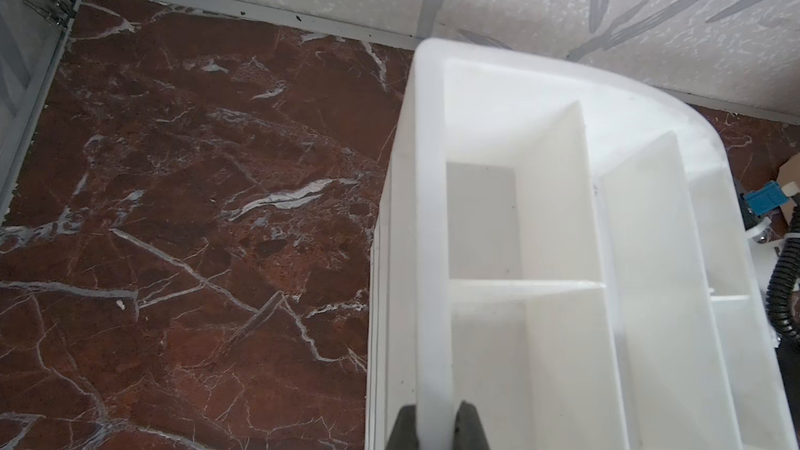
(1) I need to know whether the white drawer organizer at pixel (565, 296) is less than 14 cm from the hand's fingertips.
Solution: yes
